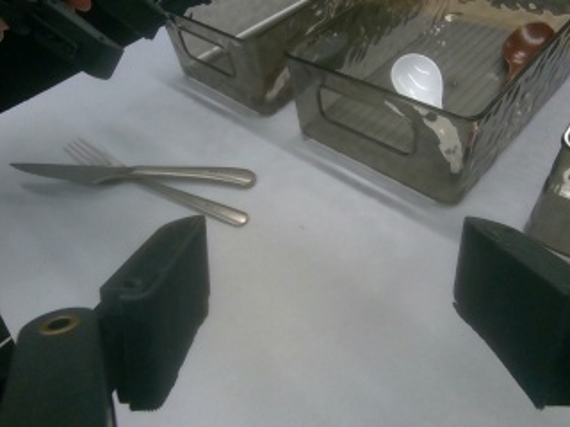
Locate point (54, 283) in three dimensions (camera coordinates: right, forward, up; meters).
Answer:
(-0.168, 0.287, -0.051)

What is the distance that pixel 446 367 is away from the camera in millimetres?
202

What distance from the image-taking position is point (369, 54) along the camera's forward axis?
1.187ft

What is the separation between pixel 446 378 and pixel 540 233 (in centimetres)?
10.6

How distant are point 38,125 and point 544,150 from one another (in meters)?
0.487

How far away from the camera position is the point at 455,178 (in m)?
0.244

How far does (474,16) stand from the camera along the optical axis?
409mm

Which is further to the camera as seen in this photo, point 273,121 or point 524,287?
point 273,121

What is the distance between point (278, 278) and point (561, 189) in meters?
0.170

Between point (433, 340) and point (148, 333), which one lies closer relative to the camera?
point (148, 333)

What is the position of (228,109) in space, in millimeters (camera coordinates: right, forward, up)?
(-55, 387, 104)

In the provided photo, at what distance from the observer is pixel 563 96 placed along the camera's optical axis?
315 mm

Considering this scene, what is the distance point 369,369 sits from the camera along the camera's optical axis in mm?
209

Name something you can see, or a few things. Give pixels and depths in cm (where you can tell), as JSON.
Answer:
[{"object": "fork", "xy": [207, 209]}, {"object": "knife", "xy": [189, 175], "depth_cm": 32.8}]

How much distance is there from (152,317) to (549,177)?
0.216m

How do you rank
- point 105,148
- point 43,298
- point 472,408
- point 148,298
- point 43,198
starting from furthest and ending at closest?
point 105,148 > point 43,198 > point 43,298 > point 472,408 > point 148,298

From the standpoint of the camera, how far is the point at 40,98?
18.28 inches

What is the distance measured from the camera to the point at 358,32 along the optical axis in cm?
33.6
